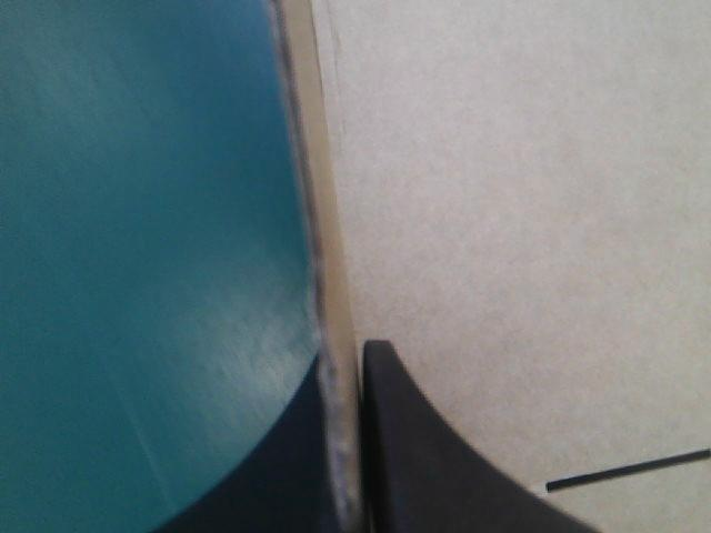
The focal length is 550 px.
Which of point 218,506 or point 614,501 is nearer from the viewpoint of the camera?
point 218,506

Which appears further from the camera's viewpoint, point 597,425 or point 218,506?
point 597,425

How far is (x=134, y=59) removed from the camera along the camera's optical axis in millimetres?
216

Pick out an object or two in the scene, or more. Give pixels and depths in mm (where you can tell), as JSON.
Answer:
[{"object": "box wall", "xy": [334, 334]}, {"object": "dark slit", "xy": [628, 470], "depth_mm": 220}]

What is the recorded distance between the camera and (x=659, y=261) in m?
0.211

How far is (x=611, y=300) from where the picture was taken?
21.5cm

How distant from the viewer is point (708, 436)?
0.215 meters

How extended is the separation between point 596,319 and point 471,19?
0.408 ft

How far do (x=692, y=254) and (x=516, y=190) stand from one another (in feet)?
0.227

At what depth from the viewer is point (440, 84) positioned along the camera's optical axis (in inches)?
8.30

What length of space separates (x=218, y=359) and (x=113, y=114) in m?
0.107

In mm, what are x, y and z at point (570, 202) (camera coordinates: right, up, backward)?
(84, 14, -213)

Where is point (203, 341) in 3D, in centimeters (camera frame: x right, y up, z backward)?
(-6.1, -4.3, -23.0)

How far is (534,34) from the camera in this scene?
0.672 feet

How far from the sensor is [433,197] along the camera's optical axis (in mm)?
217

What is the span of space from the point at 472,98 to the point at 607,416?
0.136 metres

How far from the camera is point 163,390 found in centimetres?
23.5
